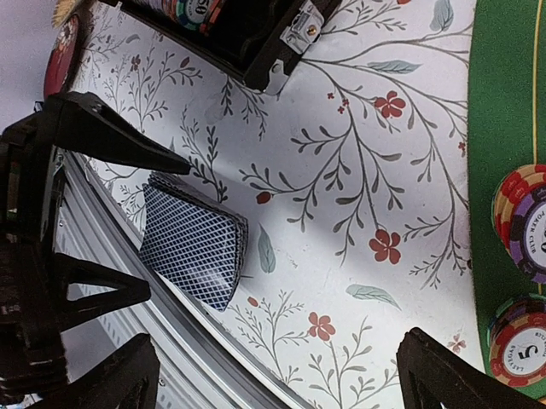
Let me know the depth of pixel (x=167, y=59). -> Depth: 22.1 cm.
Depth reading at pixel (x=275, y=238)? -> It's 17.5 cm away.
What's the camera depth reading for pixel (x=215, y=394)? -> It's 21.2 cm away.
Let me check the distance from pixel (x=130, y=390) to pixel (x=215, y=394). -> About 17.2 cm.
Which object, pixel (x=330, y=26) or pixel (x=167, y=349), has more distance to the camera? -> Pixel (x=167, y=349) lies farther out.
